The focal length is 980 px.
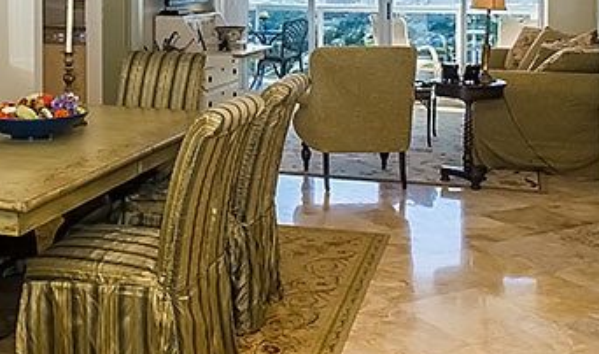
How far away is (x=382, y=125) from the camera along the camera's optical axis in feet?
20.7

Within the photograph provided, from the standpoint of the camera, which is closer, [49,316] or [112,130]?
[49,316]

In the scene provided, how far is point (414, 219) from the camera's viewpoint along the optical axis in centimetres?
570

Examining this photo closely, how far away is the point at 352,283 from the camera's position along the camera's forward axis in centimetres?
446

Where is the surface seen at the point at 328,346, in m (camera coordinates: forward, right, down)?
(3.70, 0.10, 0.62)

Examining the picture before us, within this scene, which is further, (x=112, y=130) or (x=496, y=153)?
(x=496, y=153)

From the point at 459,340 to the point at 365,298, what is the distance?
0.58 m

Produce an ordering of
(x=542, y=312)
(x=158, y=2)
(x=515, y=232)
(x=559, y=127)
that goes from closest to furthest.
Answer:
1. (x=542, y=312)
2. (x=515, y=232)
3. (x=559, y=127)
4. (x=158, y=2)

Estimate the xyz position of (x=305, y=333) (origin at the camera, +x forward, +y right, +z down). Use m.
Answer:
(3.82, 0.02, 0.60)

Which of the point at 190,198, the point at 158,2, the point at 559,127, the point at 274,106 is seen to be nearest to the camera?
the point at 190,198

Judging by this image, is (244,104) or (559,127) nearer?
(244,104)

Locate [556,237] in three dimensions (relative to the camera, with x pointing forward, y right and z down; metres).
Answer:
(5.33, 1.36, 0.32)

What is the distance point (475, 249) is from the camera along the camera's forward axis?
5.08 meters

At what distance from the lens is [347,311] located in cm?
410

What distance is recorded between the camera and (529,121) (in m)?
6.88

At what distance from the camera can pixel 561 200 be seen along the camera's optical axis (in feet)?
20.4

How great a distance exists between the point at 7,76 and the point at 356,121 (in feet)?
7.58

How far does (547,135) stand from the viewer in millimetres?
6864

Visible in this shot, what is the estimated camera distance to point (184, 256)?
2.96 m

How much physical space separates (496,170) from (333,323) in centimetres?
341

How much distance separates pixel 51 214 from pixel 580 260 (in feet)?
9.71

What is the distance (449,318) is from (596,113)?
3.18 m

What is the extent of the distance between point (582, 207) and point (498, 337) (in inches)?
94.7
